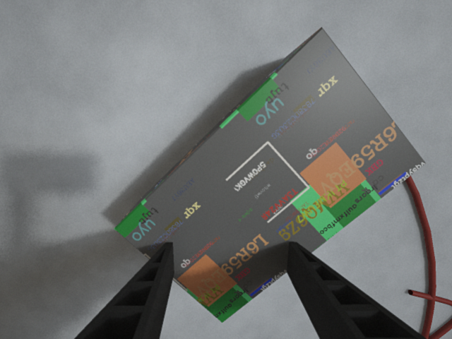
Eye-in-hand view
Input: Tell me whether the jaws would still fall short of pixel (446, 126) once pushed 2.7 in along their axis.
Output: No
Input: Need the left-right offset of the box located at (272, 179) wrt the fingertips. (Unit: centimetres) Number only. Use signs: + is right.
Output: 1.8
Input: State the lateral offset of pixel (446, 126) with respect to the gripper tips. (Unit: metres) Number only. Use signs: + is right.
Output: 0.137
